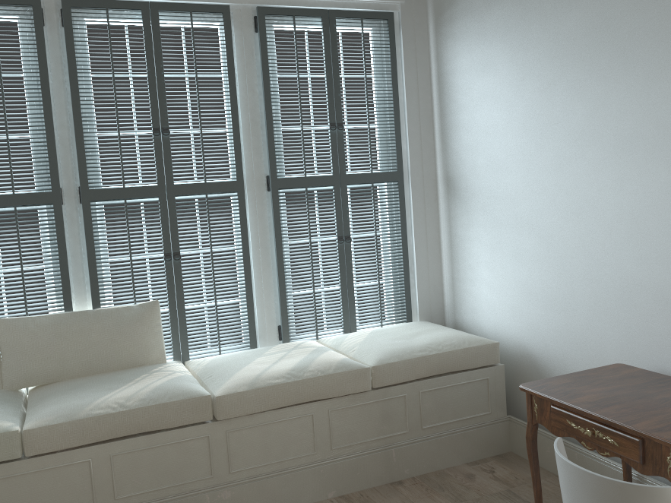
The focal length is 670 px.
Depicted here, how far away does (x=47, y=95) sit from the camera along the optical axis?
3.38 metres

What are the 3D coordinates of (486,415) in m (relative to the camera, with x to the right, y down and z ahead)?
(0.81, 0.88, 3.62)

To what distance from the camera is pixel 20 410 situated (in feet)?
9.80

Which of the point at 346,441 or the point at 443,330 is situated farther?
the point at 443,330

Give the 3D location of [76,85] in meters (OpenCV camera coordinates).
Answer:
(-1.32, -0.84, 3.43)

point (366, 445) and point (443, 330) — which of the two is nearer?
point (366, 445)

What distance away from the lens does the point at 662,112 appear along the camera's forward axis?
2.68 m

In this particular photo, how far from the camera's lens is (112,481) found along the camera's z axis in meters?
2.88

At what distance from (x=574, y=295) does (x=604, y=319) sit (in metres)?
0.21

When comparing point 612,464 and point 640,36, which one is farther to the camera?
point 612,464

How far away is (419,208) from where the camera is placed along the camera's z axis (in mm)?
4267

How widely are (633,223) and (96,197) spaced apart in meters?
2.59

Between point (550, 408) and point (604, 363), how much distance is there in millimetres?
711

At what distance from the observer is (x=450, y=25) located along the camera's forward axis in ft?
13.0

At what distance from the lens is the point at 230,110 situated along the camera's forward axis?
3.74 m

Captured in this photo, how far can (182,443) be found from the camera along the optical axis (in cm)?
299

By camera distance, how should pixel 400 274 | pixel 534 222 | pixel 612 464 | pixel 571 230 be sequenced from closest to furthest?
1. pixel 612 464
2. pixel 571 230
3. pixel 534 222
4. pixel 400 274

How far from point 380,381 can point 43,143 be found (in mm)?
2093

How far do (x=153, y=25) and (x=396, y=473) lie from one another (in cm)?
265

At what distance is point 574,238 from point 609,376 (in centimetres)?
75

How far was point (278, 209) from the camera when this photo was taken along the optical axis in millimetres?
3879

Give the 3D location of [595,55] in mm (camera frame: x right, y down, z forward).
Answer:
(1148, -864, 2968)

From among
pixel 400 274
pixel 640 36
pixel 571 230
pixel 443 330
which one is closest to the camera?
pixel 640 36
